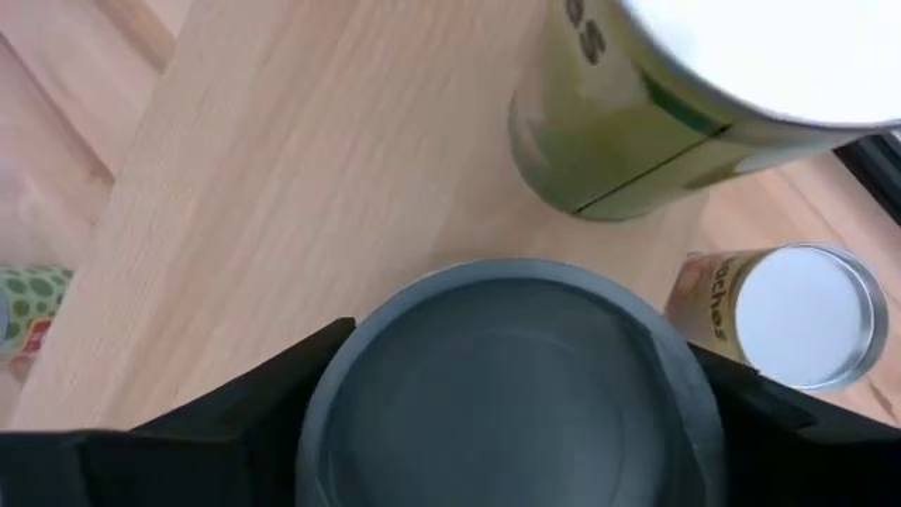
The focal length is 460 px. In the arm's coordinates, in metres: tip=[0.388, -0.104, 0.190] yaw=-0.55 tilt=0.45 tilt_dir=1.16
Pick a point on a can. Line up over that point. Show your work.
Can: at (508, 380)
Spot straight below the gripper: (490, 334)
Offset right in the picture ≈ 0.003 m
Offset up in the picture ≈ -0.006 m
Picture right, in the arm's axes = (cos(yaw), sin(yaw)) = (cos(-0.55), sin(-0.55)) = (0.853, -0.523)
Picture up, in the arm's axes = (-sin(yaw), cos(yaw)) = (0.523, 0.853)
Move = offset right × picture right + offset up × picture up = 0.003 × (0.853, -0.523) + (-0.006) × (0.523, 0.853) = (-0.001, -0.007) m
New position = tip + move = (0.388, -0.104) + (-0.001, -0.007) = (0.387, -0.111) m
Length of the move = √((-0.001)² + (-0.007)²) = 0.007 m
Lined up before the move (within 0.02 m)? 0.007 < 0.02, so yes
